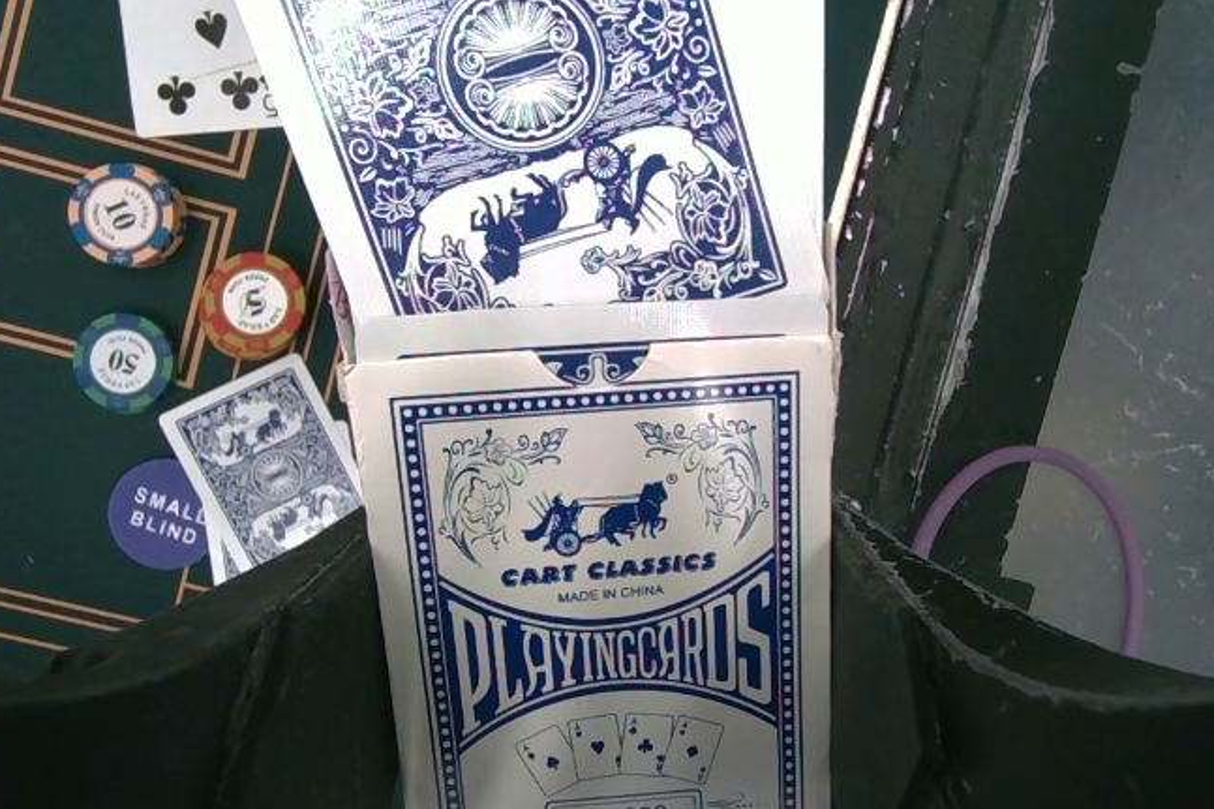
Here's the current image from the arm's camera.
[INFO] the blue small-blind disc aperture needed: 40 mm
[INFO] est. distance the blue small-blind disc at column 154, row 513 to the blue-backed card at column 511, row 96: 319 mm
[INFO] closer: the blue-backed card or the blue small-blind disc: the blue-backed card
